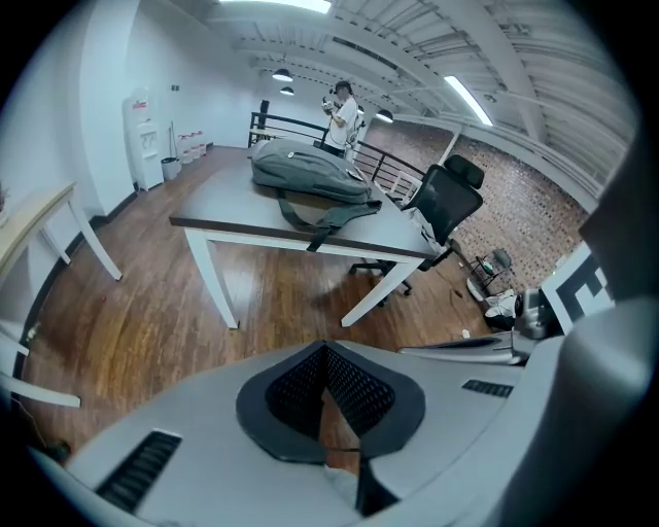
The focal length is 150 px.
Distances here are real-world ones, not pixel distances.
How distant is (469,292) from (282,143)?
2.96 metres

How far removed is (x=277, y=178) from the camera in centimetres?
42.2

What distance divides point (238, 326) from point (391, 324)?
110.1 cm

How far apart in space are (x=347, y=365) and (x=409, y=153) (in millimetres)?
5449

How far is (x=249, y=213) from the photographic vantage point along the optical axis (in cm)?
32.9

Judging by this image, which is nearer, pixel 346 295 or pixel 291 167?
pixel 291 167

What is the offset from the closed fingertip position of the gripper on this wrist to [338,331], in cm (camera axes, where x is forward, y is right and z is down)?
(86.5, 6.9, 43.6)

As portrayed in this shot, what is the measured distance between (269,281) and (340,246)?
81.2 cm

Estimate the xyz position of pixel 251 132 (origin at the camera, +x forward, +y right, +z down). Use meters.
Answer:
(1.972, -1.222, -2.071)

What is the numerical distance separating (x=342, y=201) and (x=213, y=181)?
419mm

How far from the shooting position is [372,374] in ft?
0.20

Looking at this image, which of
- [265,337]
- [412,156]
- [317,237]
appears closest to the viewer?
[317,237]

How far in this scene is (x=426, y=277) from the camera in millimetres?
1764

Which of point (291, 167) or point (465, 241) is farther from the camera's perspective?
point (465, 241)

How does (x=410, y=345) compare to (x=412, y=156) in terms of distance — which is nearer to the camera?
(x=410, y=345)

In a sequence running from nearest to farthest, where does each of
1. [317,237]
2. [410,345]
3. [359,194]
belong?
[317,237] < [359,194] < [410,345]

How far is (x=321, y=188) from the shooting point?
18.24 inches

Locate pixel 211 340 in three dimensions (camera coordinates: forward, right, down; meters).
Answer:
(0.681, -0.632, 0.450)

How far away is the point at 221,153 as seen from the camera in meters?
2.53

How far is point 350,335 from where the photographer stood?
98.3cm

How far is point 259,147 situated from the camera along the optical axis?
2.556ft

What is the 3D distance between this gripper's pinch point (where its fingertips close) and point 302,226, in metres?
0.28

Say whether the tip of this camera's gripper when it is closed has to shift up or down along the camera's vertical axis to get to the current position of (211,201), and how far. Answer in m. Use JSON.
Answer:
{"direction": "up", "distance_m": 0.194}

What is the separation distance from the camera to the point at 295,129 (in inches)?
117.54

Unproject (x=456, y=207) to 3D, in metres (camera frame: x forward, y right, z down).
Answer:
(0.992, 1.035, -0.410)

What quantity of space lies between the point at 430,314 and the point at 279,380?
175.5 centimetres

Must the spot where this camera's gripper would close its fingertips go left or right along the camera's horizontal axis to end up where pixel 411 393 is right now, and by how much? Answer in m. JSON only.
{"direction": "right", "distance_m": 0.025}
